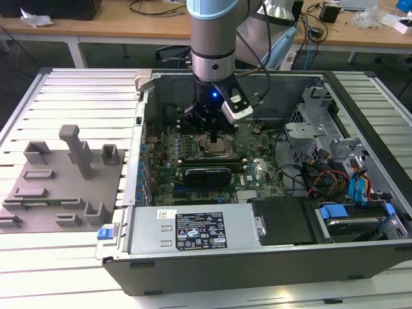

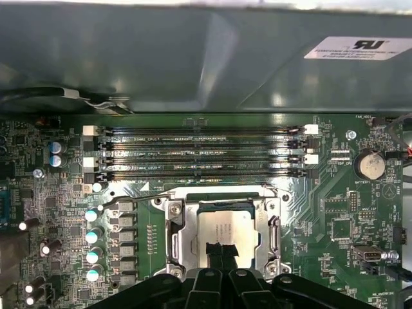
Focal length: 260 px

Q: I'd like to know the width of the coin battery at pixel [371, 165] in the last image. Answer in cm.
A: 2.3
